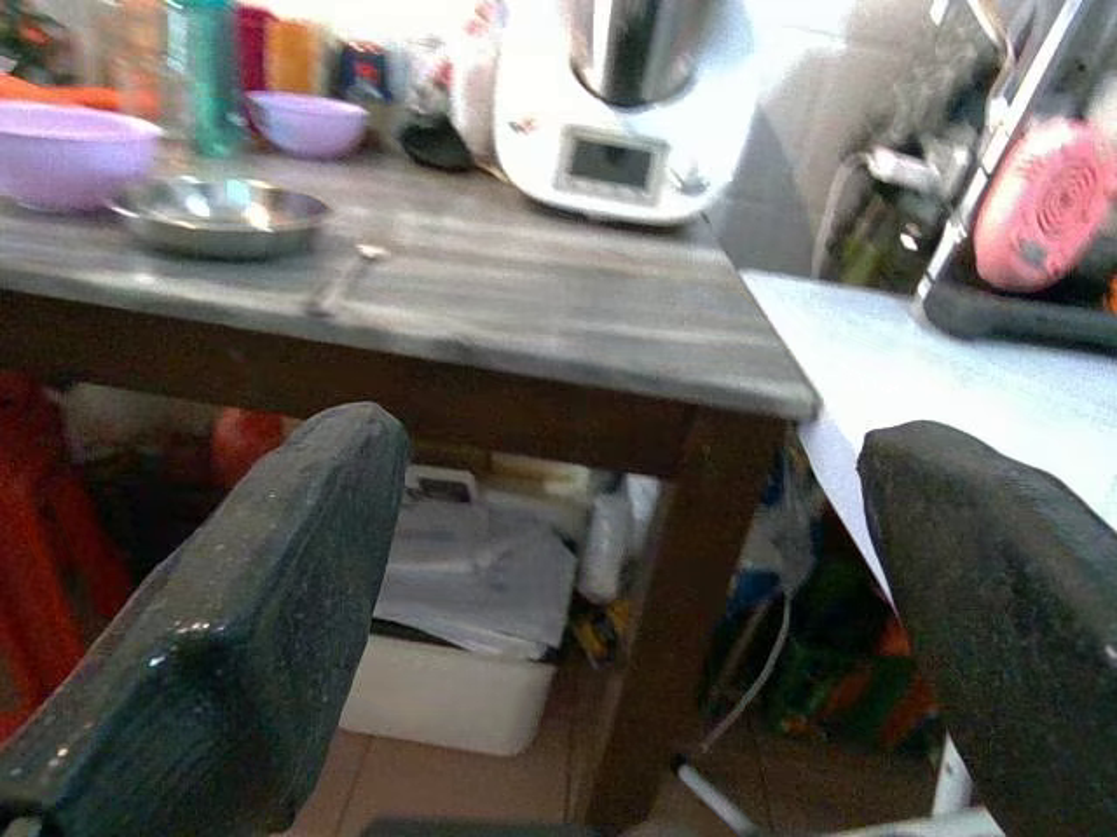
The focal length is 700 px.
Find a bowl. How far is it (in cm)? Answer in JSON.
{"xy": [304, 126], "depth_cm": 84.3}
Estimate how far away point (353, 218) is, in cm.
65.0
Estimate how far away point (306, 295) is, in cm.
45.7
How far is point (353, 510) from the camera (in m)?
0.078
